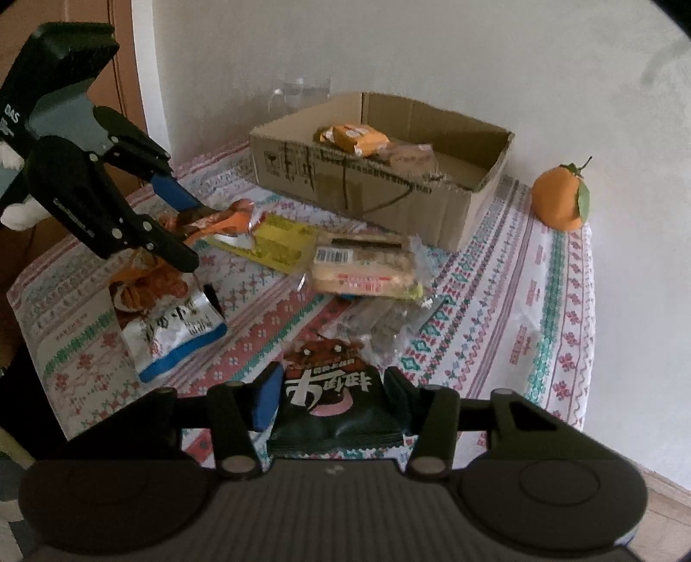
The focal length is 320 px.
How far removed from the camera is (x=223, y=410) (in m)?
0.078

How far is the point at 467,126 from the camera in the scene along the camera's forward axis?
15.55 inches

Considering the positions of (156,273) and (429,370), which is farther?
(156,273)

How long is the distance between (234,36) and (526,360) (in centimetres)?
77.7

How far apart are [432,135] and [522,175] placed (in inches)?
6.04

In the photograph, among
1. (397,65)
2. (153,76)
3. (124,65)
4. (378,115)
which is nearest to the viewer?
(397,65)

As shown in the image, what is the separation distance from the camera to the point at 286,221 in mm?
301

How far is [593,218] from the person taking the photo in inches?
14.07

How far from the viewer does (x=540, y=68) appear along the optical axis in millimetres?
280

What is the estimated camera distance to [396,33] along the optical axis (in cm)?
36.4

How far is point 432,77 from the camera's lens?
1.267ft

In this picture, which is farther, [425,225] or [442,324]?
[425,225]

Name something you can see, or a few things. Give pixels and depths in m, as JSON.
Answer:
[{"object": "wrapped bread pack", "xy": [367, 268], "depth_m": 0.223}, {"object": "orange fruit", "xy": [559, 199], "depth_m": 0.305}, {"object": "black snack packet", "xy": [333, 402], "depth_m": 0.129}]

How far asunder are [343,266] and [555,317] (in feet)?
0.643

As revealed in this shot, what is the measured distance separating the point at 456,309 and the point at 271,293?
0.485 ft

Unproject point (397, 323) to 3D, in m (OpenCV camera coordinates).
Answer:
(0.043, 0.018, 0.214)

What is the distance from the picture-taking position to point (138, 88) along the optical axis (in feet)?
2.238

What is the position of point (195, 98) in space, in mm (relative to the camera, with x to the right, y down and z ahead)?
(-380, -541, 698)
